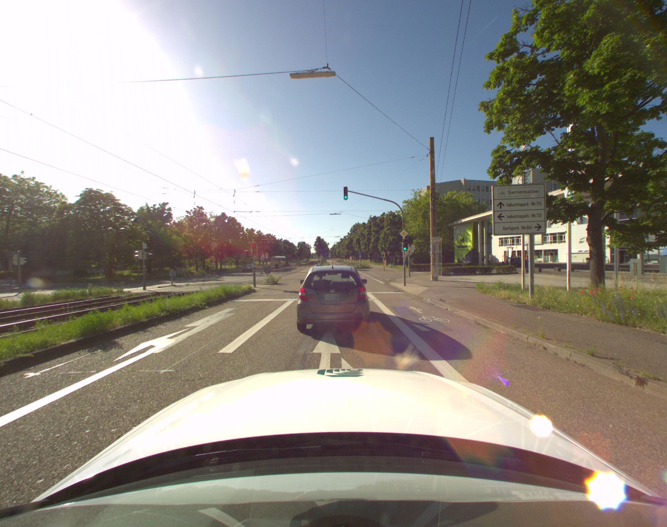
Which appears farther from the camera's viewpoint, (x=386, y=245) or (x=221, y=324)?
(x=386, y=245)

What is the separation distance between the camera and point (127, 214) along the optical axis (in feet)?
137

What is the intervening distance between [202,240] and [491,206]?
179ft

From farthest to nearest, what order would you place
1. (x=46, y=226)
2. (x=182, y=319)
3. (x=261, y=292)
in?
(x=46, y=226) > (x=261, y=292) > (x=182, y=319)

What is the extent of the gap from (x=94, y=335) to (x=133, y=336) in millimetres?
676

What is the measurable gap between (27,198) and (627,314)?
217 feet

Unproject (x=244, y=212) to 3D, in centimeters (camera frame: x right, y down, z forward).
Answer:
(-685, -392, 2167)

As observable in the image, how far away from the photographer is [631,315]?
616cm

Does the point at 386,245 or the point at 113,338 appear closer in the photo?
the point at 113,338

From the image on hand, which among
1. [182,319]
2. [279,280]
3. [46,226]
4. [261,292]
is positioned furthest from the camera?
[46,226]

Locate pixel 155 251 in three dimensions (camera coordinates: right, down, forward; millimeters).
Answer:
(-27324, -1797, 43300)

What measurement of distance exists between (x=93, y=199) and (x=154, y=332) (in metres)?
44.5

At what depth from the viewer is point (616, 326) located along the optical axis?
6.02 m

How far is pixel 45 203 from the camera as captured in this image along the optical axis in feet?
150

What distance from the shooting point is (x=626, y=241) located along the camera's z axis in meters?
11.0

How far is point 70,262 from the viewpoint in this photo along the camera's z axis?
36833mm

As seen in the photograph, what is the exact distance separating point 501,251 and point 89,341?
8786cm

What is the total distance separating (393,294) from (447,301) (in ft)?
12.2

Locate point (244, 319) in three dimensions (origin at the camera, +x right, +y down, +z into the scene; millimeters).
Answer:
(-2506, 1563, 7950)

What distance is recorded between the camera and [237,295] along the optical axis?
13731 mm

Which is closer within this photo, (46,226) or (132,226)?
(132,226)

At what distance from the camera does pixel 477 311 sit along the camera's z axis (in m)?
8.06

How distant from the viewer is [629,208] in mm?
10601
